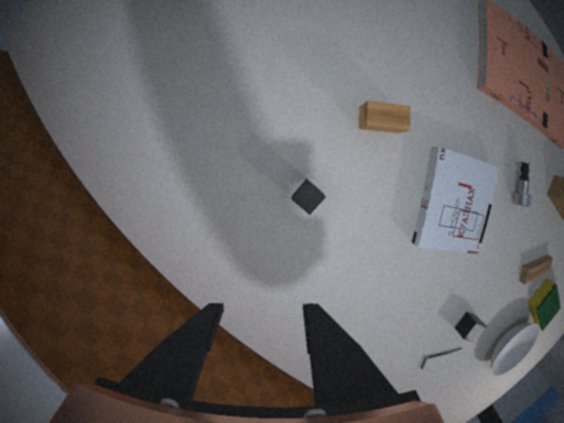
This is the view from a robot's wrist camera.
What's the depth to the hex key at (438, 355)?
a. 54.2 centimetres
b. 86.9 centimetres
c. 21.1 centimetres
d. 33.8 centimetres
d. 33.8 centimetres
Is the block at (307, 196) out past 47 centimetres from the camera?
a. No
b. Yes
a. No
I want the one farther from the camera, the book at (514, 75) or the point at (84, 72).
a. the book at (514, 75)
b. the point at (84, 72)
b. the point at (84, 72)
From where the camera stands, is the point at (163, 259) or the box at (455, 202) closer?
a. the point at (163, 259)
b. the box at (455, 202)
b. the box at (455, 202)
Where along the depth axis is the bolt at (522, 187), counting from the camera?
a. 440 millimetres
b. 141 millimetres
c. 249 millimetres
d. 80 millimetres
c. 249 millimetres
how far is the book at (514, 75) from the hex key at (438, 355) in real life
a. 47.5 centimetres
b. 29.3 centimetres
a. 47.5 centimetres
